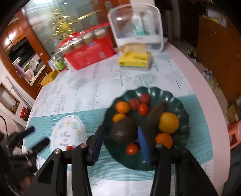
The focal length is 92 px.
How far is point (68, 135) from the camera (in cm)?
28.9
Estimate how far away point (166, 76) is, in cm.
32.5
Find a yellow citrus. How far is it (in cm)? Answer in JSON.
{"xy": [168, 123], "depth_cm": 18.8}
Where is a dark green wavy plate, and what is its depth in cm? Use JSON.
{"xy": [150, 90], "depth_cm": 27.9}
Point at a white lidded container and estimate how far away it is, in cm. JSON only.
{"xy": [135, 25], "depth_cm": 36.1}
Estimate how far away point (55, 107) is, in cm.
39.8
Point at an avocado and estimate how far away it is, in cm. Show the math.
Location: (123, 131)
Edge pixels: (111, 139), (136, 125)
Apparent span = sqrt((136 - 111)^2 + (139 - 125)^2) = 29 px
Physical span ≈ 6.7 cm
Distance = focal length * physical span / apparent span = 92 * 6.7 / 29 = 21.3 cm
